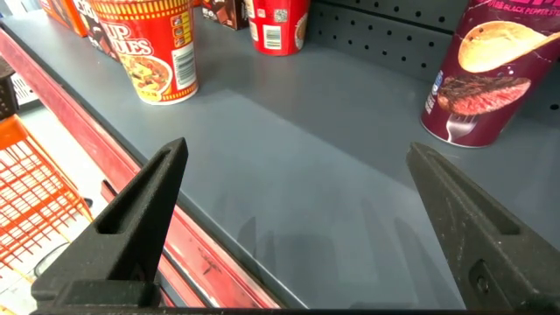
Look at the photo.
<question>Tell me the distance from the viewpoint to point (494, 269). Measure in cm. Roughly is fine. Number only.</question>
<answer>7</answer>
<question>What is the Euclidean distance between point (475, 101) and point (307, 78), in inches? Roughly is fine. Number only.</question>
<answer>6</answer>
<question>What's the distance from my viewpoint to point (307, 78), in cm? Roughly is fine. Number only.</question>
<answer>29</answer>
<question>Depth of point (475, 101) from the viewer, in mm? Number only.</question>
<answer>210</answer>
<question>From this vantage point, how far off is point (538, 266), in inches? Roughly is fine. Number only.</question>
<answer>3</answer>
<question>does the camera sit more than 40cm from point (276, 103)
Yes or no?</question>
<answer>No.</answer>
